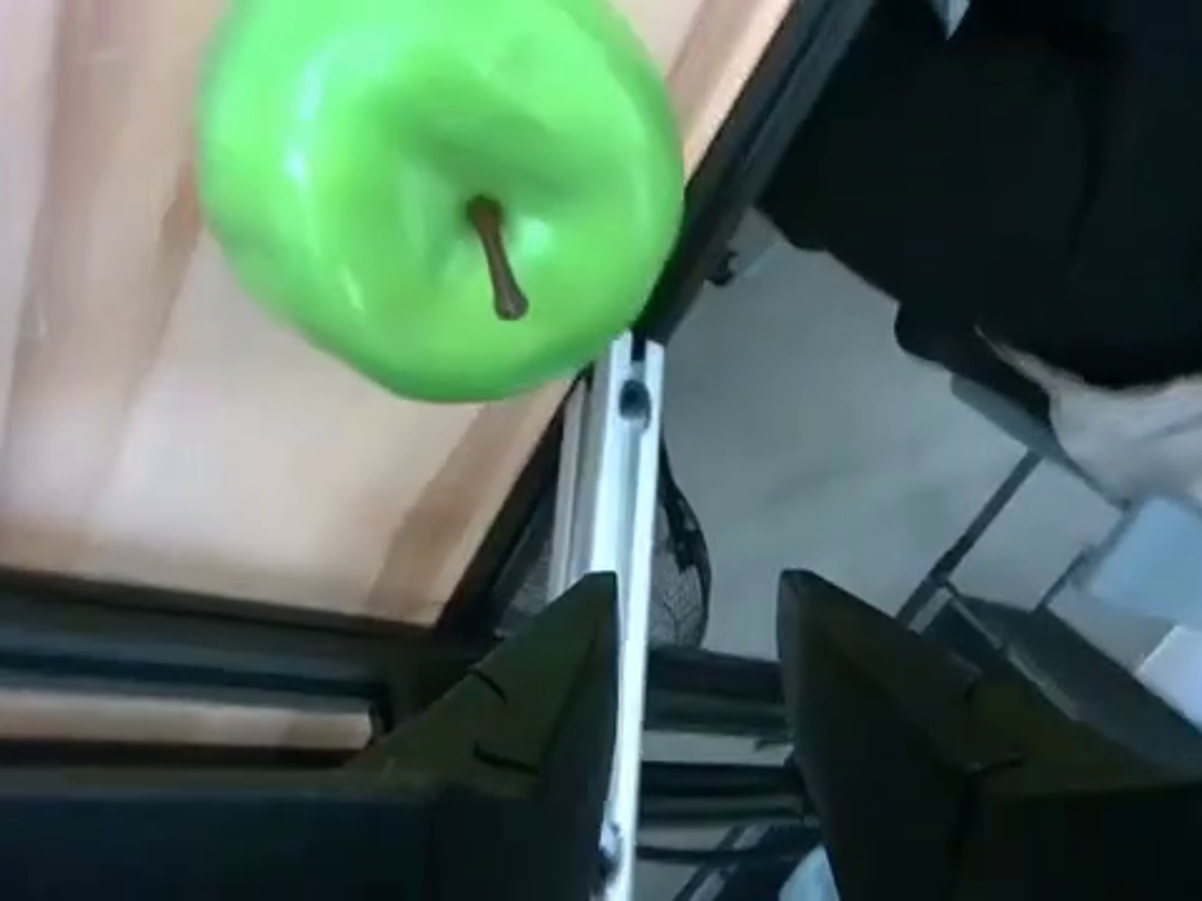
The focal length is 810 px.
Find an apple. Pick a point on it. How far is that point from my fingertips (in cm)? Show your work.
Where the fingertips would meet: at (705, 599), depth ≈ 11.0 cm
Apple: at (441, 171), depth ≈ 11.5 cm
Forward = object depth − fingertip depth = 11.5 − 11.0 = 0.5 cm
Right of the fingertips ≈ -3.7 cm
Down from the fingertips ≈ -6.0 cm
Straight-line distance = √(forward² + right² + down²) = √(0.5² + (-3.7)² + (-6.0)²) = 7.1 cm
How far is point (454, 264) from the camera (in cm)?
12.2
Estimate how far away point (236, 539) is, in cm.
21.1
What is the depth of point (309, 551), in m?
0.222
